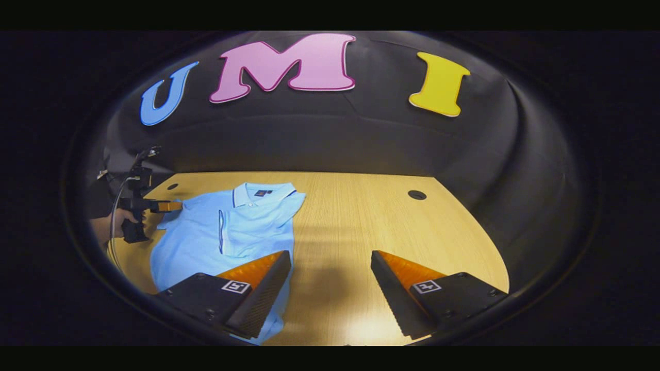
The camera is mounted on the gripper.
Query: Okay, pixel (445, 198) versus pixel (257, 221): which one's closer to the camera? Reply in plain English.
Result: Between pixel (257, 221) and pixel (445, 198), the nearer to the camera turns out to be pixel (257, 221).
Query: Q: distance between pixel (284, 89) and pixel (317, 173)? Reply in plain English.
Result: The 3D distance between pixel (284, 89) and pixel (317, 173) comes to 31.9 cm.
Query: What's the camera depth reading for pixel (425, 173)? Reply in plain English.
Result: Pixel (425, 173) lies at roughly 54.5 cm from the camera.
